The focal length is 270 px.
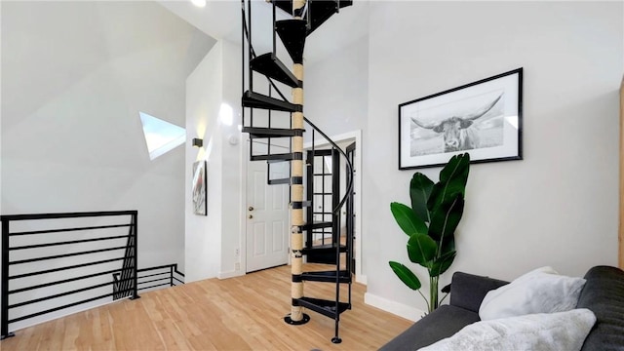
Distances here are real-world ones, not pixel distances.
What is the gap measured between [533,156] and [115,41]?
6.56m

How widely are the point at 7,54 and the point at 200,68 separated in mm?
2741

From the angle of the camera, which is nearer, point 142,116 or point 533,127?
point 533,127

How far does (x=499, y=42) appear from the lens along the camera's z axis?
2016 mm

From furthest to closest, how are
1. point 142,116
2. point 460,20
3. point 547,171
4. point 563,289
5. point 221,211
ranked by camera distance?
point 142,116, point 221,211, point 460,20, point 547,171, point 563,289

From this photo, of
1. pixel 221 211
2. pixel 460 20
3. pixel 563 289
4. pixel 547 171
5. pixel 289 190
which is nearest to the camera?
pixel 563 289

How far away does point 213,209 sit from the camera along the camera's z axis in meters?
4.00

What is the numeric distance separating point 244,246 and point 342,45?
10.7 feet

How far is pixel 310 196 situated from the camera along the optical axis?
4441mm

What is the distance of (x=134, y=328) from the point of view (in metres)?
2.32

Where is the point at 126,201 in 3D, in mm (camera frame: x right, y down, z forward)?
(-3872, 539, 5566)

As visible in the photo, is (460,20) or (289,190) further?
(289,190)

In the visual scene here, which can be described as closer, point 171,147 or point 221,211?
point 221,211

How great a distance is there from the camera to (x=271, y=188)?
4.36m

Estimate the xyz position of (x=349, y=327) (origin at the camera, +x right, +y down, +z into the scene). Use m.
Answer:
(0.33, 1.33, 2.34)

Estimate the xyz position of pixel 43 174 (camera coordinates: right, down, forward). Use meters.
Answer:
(-4.56, -0.02, 4.53)

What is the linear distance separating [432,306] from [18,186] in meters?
6.13

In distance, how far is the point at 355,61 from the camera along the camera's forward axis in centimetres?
371

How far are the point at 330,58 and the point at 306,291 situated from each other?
334 centimetres

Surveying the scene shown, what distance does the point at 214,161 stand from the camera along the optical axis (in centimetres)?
402

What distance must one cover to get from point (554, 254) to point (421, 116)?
1.39 meters

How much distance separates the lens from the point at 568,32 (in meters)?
1.73

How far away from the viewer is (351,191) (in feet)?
7.59
